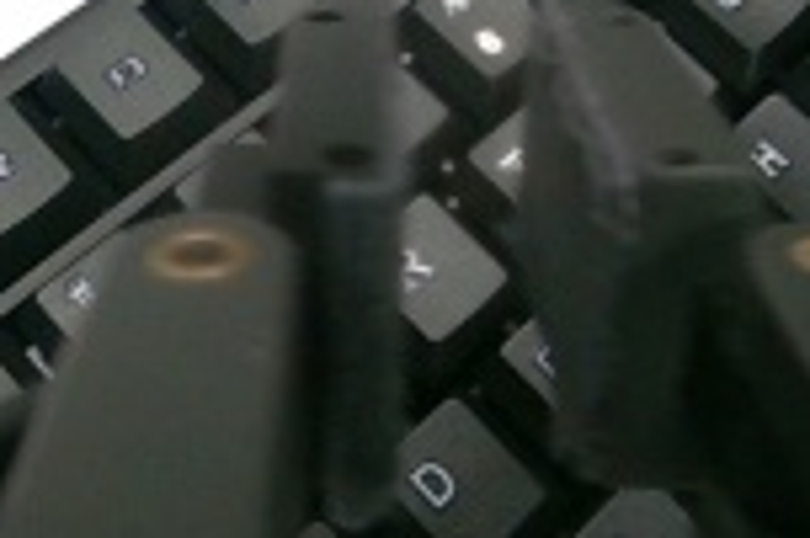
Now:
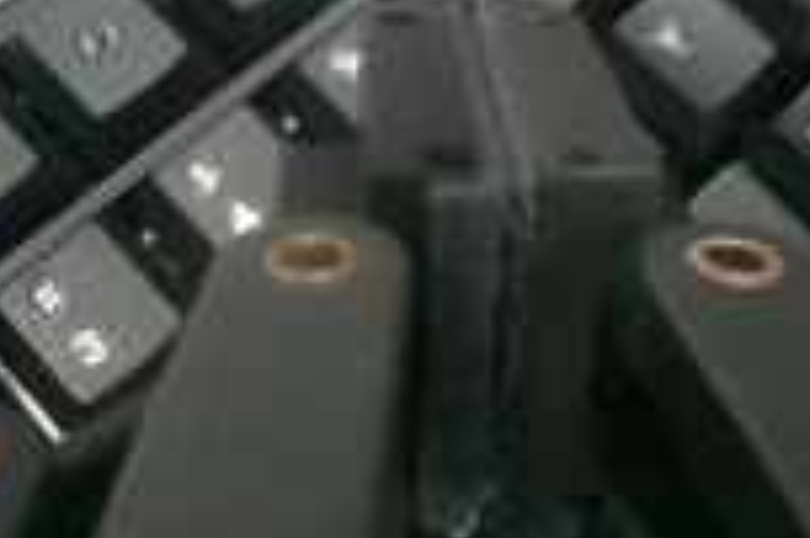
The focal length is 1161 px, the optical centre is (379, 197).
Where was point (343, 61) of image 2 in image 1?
hidden
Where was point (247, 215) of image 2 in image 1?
hidden
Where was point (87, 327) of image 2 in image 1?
hidden
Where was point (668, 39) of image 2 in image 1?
hidden
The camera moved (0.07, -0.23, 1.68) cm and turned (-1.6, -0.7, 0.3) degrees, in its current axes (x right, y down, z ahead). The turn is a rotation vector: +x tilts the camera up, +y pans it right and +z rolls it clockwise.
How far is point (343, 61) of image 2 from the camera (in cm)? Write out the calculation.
In image 1: hidden, so can't triangulate
Depth: about 12.0 cm
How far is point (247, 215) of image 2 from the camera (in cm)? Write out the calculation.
In image 1: hidden, so can't triangulate
Depth: about 11.2 cm
